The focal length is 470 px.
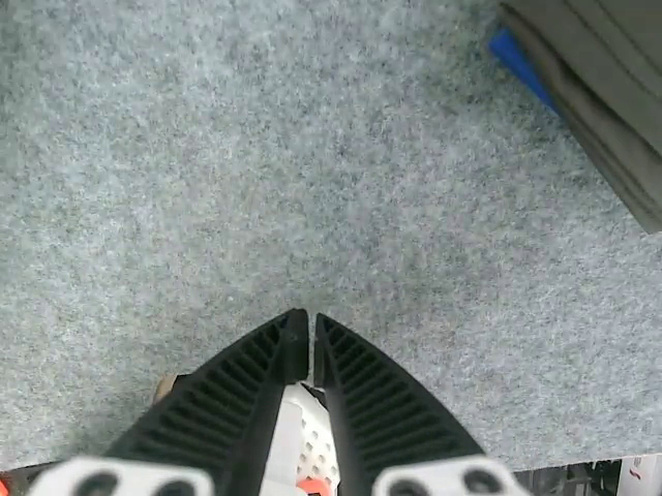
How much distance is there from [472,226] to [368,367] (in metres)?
0.119

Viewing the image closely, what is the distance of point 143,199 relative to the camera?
20.6cm

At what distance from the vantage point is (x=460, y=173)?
0.198 metres

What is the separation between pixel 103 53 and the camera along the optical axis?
18.2cm

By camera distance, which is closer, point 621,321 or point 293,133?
point 293,133

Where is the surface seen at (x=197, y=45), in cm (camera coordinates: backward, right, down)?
(-18.0, -5.5, -7.8)

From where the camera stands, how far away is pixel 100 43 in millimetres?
180

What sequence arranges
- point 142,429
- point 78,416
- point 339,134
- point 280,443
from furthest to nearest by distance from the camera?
point 78,416
point 280,443
point 339,134
point 142,429

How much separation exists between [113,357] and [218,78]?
6.02 inches

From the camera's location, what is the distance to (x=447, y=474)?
0.074 metres

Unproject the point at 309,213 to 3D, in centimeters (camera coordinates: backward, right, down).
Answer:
(-20.6, -1.4, -1.6)

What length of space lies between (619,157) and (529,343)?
10.5 cm

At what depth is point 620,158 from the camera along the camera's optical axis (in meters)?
0.163

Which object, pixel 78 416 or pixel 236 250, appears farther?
pixel 78 416

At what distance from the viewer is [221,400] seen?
0.096m

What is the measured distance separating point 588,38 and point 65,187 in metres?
0.210

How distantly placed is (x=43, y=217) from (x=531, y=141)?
8.46 inches

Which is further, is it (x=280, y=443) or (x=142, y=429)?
(x=280, y=443)

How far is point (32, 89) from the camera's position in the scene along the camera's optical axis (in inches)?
7.40

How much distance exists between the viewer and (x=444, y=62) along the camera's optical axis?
0.180 metres

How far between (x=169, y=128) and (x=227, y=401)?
0.136 meters

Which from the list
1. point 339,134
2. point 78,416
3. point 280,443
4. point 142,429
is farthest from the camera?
point 78,416

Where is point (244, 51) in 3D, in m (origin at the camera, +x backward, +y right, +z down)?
(-0.180, -0.037, -0.076)
